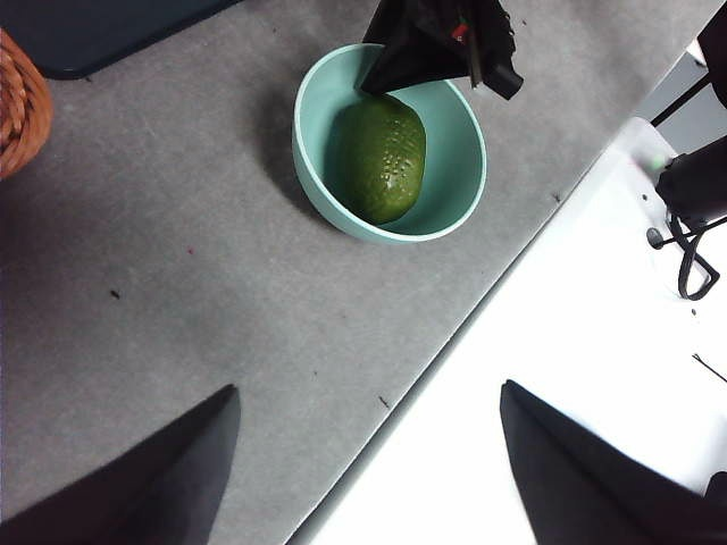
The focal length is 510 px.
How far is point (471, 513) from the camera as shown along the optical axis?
0.313 metres

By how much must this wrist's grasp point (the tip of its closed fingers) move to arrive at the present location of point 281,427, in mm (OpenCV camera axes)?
(-50, 54, 158)

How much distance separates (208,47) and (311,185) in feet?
0.411

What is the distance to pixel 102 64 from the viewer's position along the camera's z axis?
0.950 ft

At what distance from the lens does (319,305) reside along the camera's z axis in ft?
1.010

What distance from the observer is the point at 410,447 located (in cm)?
30.8

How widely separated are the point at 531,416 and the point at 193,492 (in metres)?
0.066

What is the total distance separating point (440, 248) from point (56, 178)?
0.751 feet

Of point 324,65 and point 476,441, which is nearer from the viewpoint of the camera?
point 324,65

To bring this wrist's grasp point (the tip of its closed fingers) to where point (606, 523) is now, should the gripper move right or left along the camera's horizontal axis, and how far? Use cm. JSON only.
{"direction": "right", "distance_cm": 3.4}

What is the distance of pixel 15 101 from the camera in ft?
0.685

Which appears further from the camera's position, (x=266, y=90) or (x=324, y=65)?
(x=266, y=90)

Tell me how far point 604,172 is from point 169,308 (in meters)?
0.364

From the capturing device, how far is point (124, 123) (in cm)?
28.7

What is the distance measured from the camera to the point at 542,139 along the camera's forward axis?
42.2cm

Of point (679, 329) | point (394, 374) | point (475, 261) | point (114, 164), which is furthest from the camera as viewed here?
point (679, 329)

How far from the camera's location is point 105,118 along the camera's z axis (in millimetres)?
283

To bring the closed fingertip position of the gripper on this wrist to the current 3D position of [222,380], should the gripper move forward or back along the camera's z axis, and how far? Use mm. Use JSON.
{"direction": "forward", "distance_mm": 151}

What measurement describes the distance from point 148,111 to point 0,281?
0.387 ft

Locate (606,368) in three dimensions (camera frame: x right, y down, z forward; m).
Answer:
(0.174, 0.071, 0.386)

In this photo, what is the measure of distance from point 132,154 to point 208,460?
0.231 meters

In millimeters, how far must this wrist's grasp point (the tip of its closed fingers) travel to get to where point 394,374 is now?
196

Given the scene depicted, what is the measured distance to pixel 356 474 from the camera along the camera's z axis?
0.956 feet

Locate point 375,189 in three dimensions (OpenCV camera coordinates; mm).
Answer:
(2, -49, 297)

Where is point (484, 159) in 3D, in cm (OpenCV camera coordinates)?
(6.8, -6.9, 31.4)

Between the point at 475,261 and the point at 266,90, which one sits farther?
the point at 475,261

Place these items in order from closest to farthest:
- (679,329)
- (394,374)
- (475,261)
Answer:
1. (394,374)
2. (475,261)
3. (679,329)
